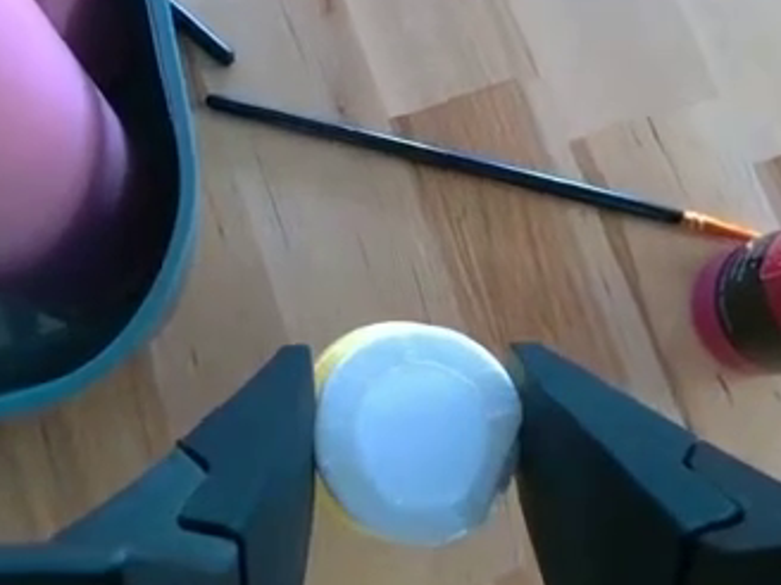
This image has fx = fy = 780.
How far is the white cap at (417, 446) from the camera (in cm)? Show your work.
Physical size: about 2.7 cm
Endpoints: (417, 324), (417, 545)
Size in the image = 545 - 324 = 221 px
Distance from the camera = focal length * physical size / size in the image = 780 * 2.7 / 221 = 9.5 cm
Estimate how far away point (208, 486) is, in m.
0.07
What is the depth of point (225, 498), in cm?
6.4
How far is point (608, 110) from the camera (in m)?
0.21
